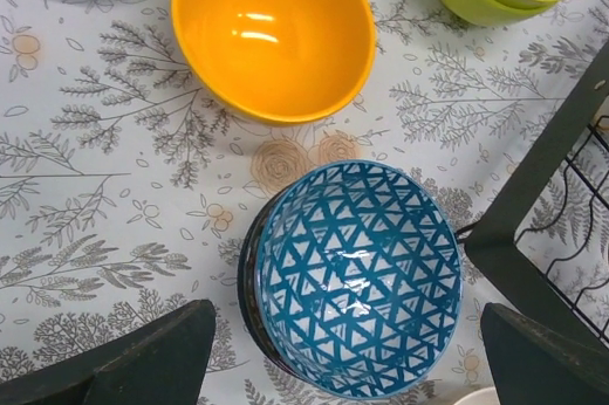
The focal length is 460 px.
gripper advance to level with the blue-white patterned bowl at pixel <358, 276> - 9 centimeters
